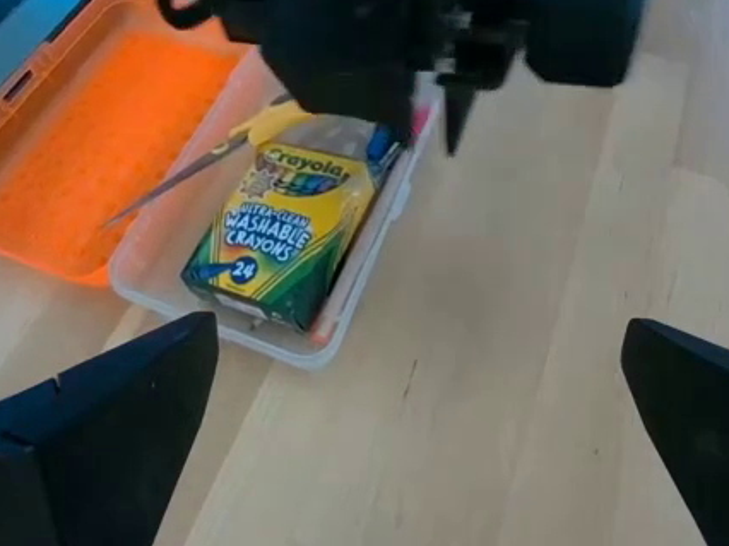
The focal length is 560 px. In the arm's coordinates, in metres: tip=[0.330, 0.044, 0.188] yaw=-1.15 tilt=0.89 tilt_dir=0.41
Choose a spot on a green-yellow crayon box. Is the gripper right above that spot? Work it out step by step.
Green-yellow crayon box: pixel (284, 228)
Spot straight below the gripper: (388, 490)
Offset right in the picture ≈ -0.055 m
Offset up in the picture ≈ 0.127 m
Picture right, in the arm's axes = (cos(yaw), sin(yaw)) = (cos(-1.15), sin(-1.15)) = (0.408, -0.913)
Picture up, in the arm's axes = (-sin(yaw), cos(yaw)) = (0.913, 0.408)
Move = offset right × picture right + offset up × picture up = -0.055 × (0.408, -0.913) + 0.127 × (0.913, 0.408) = (0.094, 0.102) m
Goal = tip + move = (0.330, 0.044) + (0.094, 0.102) = (0.424, 0.146) m
Distance to move = √(0.094² + 0.102²) = 0.139 m
Lined up (within 0.02 m)? 0.139 ≥ 0.02, so no
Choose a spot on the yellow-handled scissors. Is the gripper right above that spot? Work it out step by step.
Yellow-handled scissors: pixel (271, 124)
Spot straight below the gripper: (388, 490)
Offset right in the picture ≈ -0.069 m
Offset up in the picture ≈ 0.198 m
Picture right, in the arm's axes = (cos(yaw), sin(yaw)) = (cos(-1.15), sin(-1.15)) = (0.408, -0.913)
Picture up, in the arm's axes = (-sin(yaw), cos(yaw)) = (0.913, 0.408)
Move = offset right × picture right + offset up × picture up = -0.069 × (0.408, -0.913) + 0.198 × (0.913, 0.408) = (0.153, 0.144) m
Goal = tip + move = (0.330, 0.044) + (0.153, 0.144) = (0.483, 0.188) m
Distance to move = √(0.153² + 0.144²) = 0.210 m
Lined up (within 0.02 m)? 0.210 ≥ 0.02, so no
